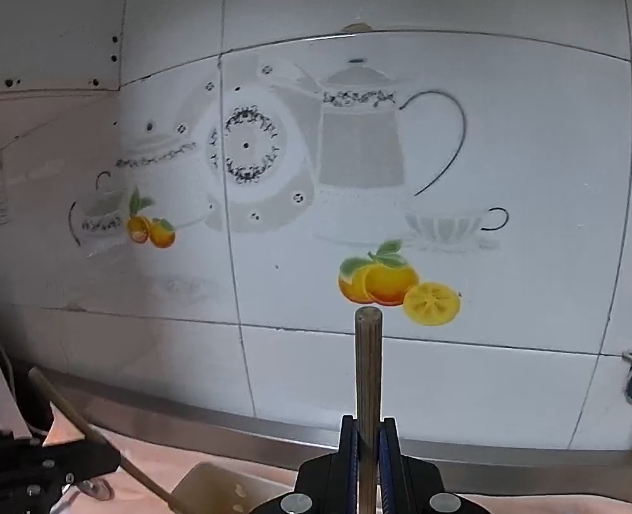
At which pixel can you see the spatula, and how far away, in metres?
(151, 486), 0.214 metres

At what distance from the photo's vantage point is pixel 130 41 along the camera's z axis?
321mm

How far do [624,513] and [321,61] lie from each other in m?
0.505

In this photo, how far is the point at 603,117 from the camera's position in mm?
219

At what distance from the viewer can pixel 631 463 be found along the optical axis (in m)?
0.247

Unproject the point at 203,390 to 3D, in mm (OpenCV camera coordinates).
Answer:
(-128, 143, 403)

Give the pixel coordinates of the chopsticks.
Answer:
(367, 369)

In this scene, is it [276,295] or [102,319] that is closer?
[276,295]

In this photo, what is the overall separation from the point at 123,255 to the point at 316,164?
23.4 cm

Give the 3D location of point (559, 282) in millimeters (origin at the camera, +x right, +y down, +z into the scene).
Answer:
(188, 13, 260)

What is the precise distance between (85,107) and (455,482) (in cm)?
54.5

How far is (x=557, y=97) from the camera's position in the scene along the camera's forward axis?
0.229 metres

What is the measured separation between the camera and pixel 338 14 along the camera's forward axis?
0.263 m

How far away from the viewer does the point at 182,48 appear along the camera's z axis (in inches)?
12.11

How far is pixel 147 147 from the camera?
0.344 metres

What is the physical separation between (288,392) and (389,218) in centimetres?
19.6

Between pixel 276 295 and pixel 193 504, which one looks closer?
pixel 193 504

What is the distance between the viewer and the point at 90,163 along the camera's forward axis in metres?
0.371

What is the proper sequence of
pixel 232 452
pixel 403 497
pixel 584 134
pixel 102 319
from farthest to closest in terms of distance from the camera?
pixel 102 319
pixel 232 452
pixel 584 134
pixel 403 497
